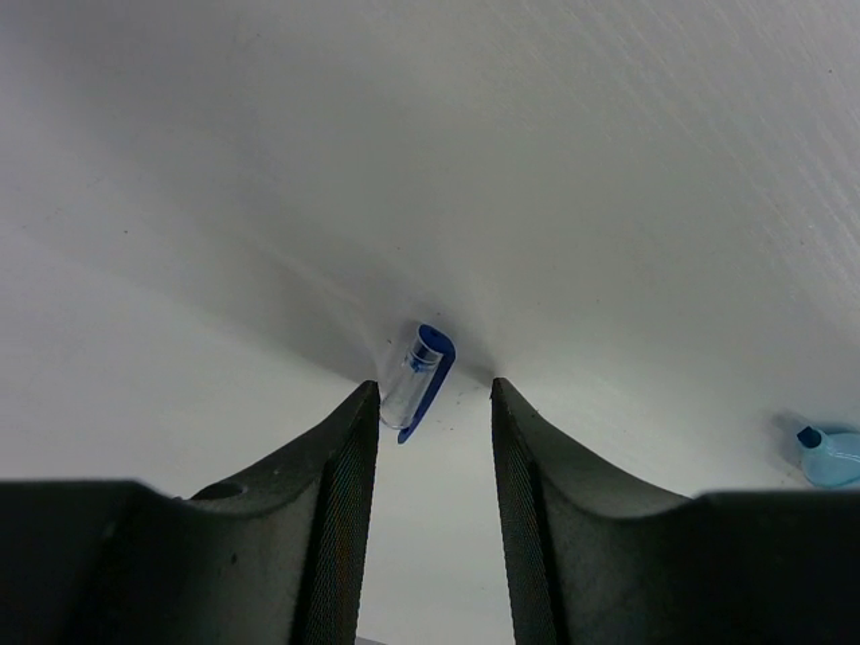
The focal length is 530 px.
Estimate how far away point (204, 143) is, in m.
0.11
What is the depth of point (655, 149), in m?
0.10
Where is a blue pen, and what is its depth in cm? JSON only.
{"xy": [432, 355], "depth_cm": 14.1}
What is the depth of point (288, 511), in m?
0.06
